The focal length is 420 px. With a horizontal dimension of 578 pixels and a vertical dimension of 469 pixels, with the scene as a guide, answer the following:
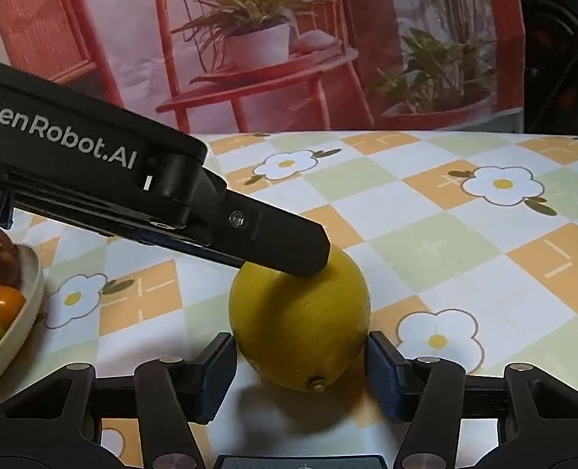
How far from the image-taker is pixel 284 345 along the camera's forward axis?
0.13 meters

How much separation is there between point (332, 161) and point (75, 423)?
1.001 feet

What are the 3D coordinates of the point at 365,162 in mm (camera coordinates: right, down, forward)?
(61, -57, 329)

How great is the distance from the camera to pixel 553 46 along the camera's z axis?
2.992 feet

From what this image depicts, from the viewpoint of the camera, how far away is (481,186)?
26.0cm

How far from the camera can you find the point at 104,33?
2.419 ft

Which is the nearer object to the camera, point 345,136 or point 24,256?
point 24,256

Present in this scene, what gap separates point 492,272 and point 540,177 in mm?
110

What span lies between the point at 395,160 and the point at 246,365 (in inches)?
8.20

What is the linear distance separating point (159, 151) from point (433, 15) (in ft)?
3.34

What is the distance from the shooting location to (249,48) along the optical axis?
2.750ft

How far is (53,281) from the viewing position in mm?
290

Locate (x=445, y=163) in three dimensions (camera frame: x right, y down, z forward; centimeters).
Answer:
(11.7, -5.3, 29.8)

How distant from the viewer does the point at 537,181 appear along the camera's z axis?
9.81 inches

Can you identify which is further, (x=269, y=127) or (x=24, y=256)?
(x=269, y=127)

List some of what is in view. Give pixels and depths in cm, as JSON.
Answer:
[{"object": "lemon", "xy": [300, 321], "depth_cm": 12.7}, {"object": "pale bowl", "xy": [8, 351], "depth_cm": 20.0}]

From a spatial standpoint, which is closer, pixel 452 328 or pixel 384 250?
pixel 452 328

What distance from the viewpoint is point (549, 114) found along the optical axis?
1.04 metres
